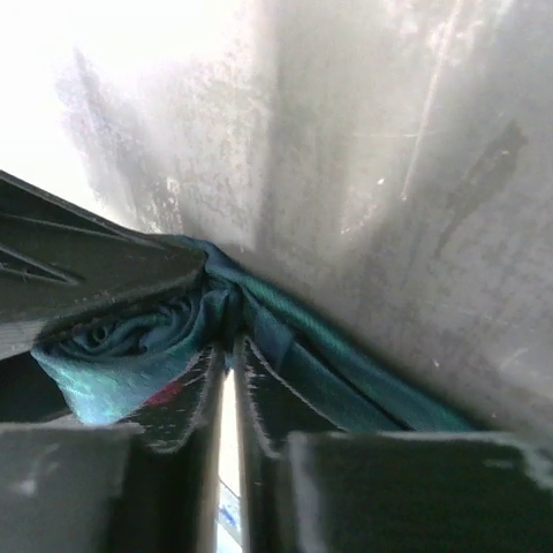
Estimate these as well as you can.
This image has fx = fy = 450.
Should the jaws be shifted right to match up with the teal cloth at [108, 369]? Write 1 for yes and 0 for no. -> 0
